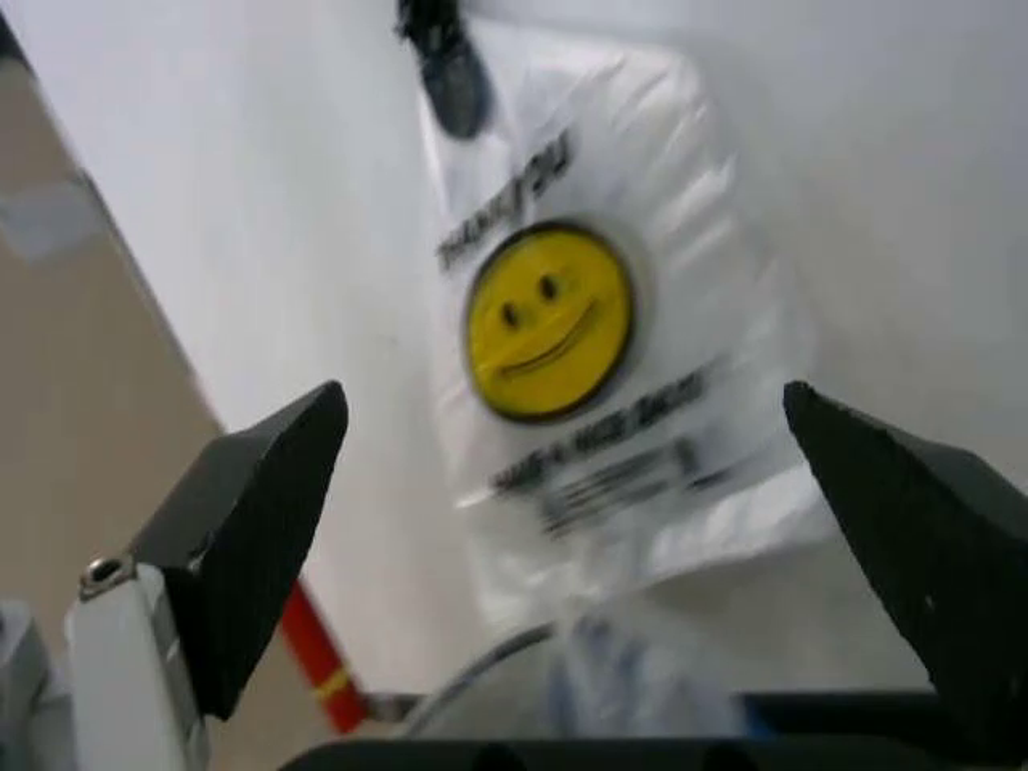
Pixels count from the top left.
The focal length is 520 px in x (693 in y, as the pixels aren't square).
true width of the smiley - 5.3 inches
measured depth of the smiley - 15.4 inches
